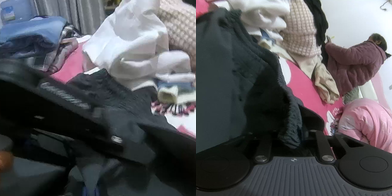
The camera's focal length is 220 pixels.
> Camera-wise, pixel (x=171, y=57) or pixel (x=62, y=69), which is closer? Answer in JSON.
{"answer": "pixel (x=171, y=57)"}
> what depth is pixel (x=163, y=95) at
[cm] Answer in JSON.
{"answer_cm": 39.2}
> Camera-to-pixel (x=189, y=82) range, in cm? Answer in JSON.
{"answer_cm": 39.9}
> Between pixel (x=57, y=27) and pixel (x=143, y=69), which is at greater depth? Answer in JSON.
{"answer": "pixel (x=57, y=27)"}
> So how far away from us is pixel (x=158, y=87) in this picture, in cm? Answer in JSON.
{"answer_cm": 39.8}
